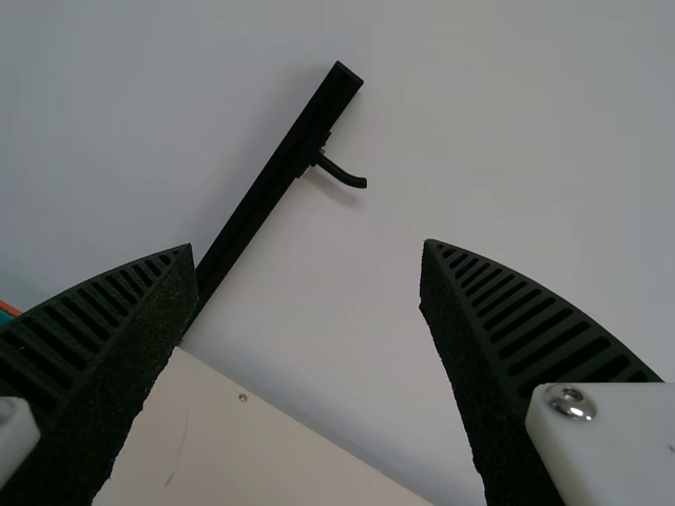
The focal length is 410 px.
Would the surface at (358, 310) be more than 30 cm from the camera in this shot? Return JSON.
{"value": true}
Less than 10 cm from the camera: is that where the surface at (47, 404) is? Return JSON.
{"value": true}
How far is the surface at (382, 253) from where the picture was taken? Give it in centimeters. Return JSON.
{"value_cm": 60.0}
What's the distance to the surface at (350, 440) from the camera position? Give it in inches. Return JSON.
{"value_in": 28.1}
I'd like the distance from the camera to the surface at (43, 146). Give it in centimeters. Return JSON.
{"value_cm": 57.4}
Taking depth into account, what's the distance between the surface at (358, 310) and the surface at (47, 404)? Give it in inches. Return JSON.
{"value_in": 22.6}
